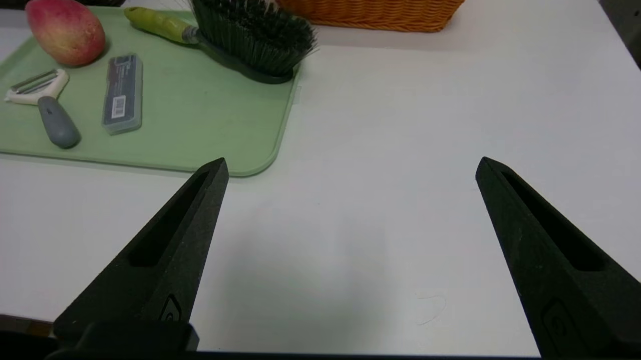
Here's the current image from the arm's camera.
<question>How much extra distance from the camera does the spot at pixel (531, 160) have compared with the spot at pixel (238, 317) in inches? Round it. Return JSON.</question>
<answer>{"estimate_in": 3}</answer>
<question>If I'm looking through this camera, how far away is the spot at pixel (412, 179) in inches? Round it. Return JSON.</question>
<answer>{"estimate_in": 12}</answer>
<question>Is the spot at pixel (282, 236) farther from the camera than the spot at pixel (355, 79), or is it the other way around? Return JSON.</question>
<answer>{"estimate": "spot at pixel (355, 79)"}</answer>
<question>Tell me how far into the scene the spot at pixel (439, 19) sits, measured from the camera. Give it in inches. Round it. Return JSON.</question>
<answer>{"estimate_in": 16}</answer>
<question>please estimate depth for the spot at pixel (129, 190)
Give it in inches. Round it. Return JSON.</question>
<answer>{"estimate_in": 12}</answer>
